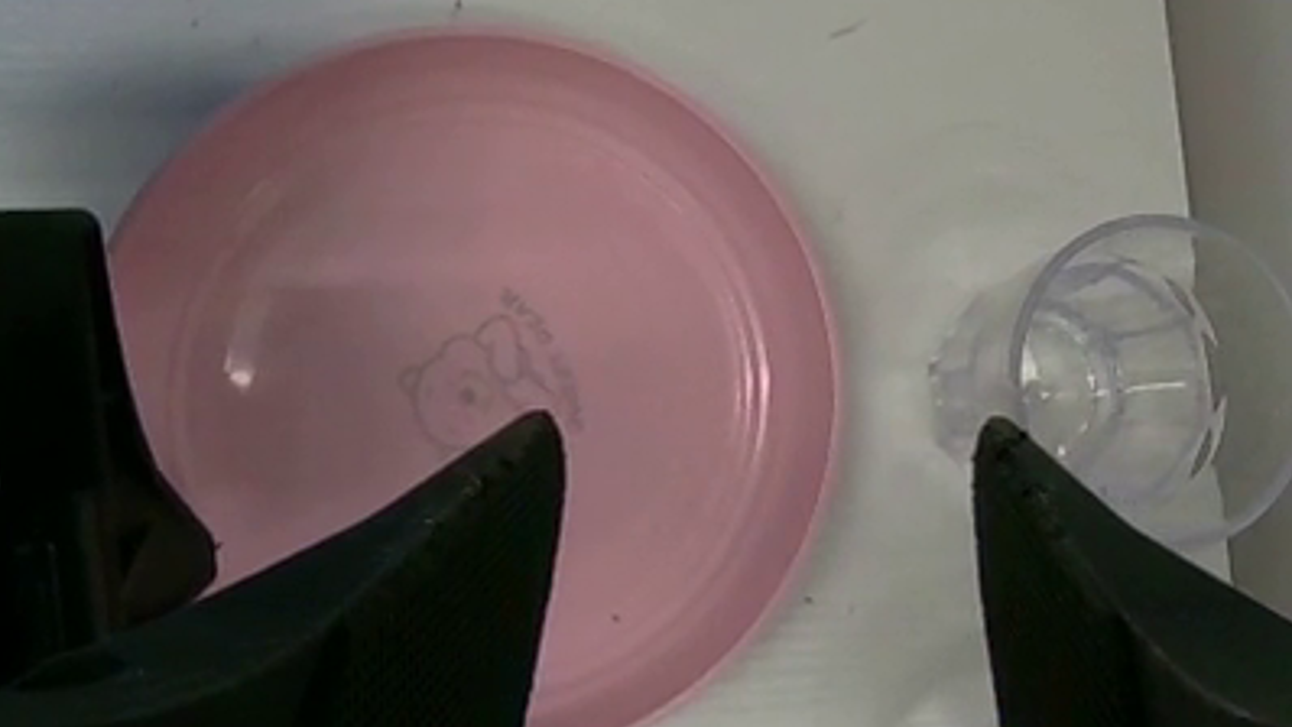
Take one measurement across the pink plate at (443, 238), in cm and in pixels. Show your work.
Physical size ≈ 20.0 cm
Edge pixels: (163, 172), (807, 544)
Size in the image = √((807 − 163)² + (544 − 172)²) = 744 px
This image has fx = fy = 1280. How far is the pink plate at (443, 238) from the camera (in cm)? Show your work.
Depth = focal length × physical size ÷ size in the image = 1280 × 20.0 ÷ 744 = 34.4 cm
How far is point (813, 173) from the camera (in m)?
0.391
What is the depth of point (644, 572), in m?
0.363
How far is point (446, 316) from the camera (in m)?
0.357
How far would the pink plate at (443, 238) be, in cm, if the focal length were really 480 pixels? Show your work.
Depth = focal length × physical size ÷ size in the image = 480 × 20.0 ÷ 744 = 12.9 cm
